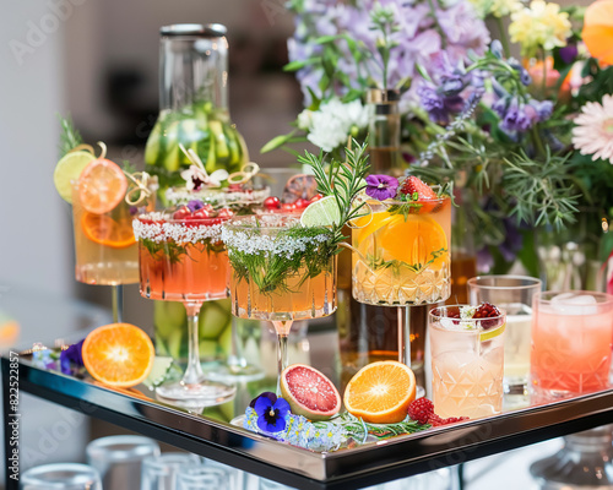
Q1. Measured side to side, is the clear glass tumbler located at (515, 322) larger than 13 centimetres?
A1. no

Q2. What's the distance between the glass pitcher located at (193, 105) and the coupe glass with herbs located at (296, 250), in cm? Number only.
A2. 35

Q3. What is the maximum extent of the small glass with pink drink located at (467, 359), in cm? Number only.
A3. 10

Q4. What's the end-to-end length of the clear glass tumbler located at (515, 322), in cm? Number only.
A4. 12

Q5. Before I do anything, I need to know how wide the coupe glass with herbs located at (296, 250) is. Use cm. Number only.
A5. 10

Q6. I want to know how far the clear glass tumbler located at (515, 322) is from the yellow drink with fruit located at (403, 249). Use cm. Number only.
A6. 19

